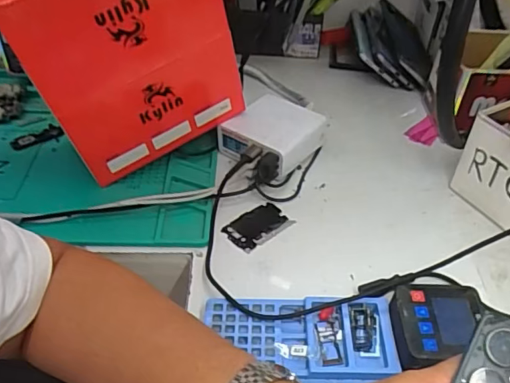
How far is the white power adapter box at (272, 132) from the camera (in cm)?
54.5
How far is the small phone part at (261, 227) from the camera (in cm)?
48.5
